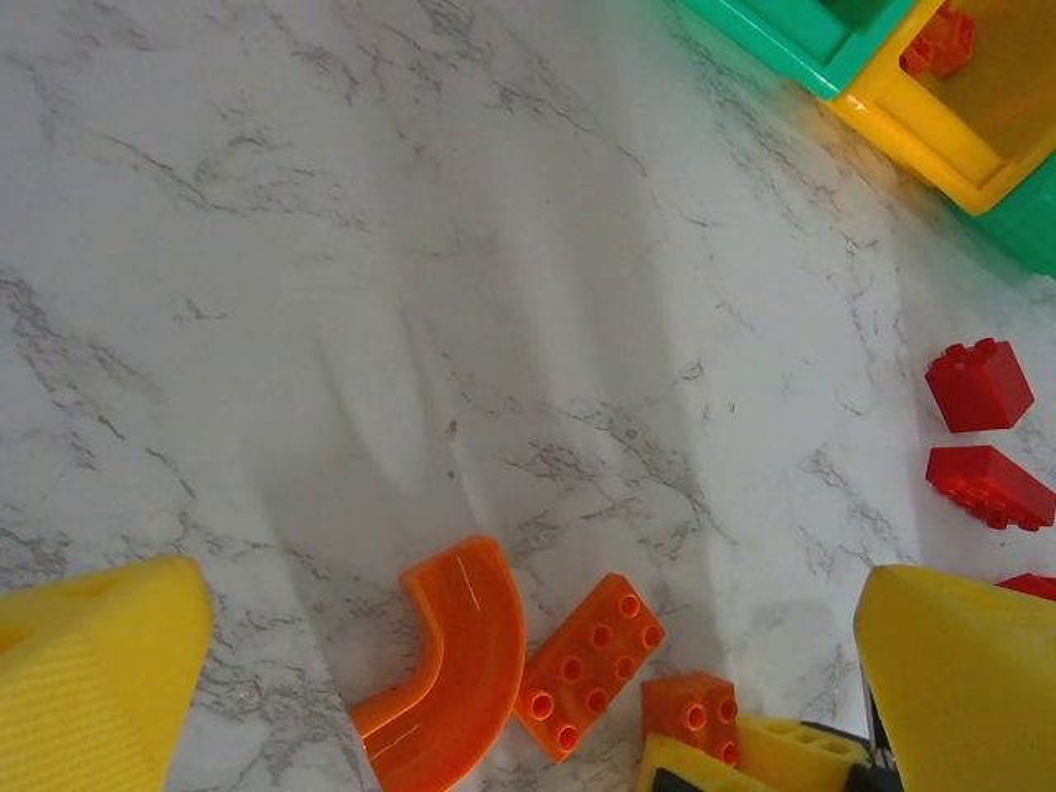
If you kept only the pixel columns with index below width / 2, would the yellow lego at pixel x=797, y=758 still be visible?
No

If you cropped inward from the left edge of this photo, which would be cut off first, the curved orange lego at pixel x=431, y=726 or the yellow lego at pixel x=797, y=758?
The curved orange lego

